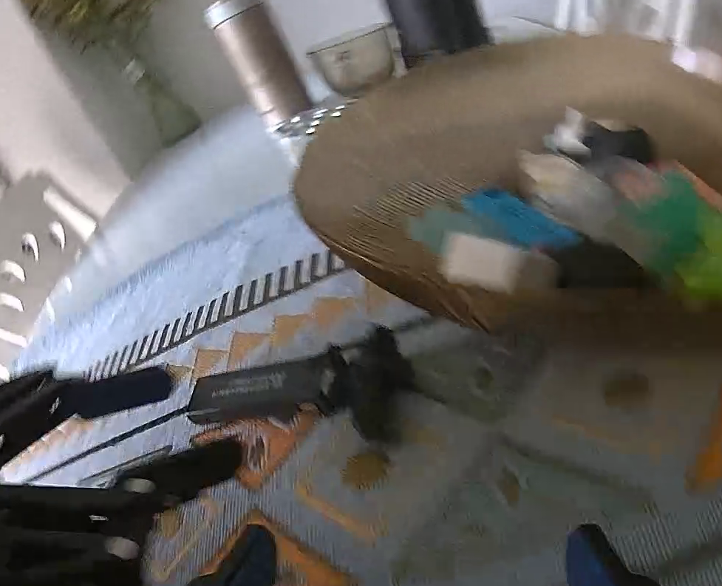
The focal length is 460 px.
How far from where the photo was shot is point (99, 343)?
33.1 cm

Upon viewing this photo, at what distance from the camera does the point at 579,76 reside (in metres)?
0.25

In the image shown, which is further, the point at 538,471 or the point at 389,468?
the point at 389,468

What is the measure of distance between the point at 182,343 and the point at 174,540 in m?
0.13

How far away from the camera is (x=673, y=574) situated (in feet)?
0.29

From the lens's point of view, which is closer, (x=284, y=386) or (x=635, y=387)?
(x=635, y=387)

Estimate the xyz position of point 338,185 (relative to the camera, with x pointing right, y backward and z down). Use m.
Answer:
(-0.011, -0.206, -0.050)

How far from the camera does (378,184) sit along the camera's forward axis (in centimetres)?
22.9

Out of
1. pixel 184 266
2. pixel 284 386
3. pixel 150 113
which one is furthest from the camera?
pixel 150 113

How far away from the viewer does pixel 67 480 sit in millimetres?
229

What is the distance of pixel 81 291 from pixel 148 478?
412 mm

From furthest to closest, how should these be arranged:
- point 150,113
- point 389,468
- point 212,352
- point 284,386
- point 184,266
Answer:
point 150,113, point 184,266, point 212,352, point 284,386, point 389,468

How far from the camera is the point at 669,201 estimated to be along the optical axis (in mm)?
144

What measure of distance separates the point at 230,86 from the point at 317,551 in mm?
917

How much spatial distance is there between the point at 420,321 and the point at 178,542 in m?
0.14

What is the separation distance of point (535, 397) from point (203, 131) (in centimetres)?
82.2

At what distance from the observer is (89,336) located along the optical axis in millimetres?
352

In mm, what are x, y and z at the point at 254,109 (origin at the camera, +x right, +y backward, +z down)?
(-187, -737, -327)

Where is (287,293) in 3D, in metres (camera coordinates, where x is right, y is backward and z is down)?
(-0.042, -0.259, 0.000)

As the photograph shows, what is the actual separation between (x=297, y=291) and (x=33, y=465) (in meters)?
0.24

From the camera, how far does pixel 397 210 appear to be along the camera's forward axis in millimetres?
225

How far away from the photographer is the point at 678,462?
11.2 cm

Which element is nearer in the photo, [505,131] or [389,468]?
[389,468]
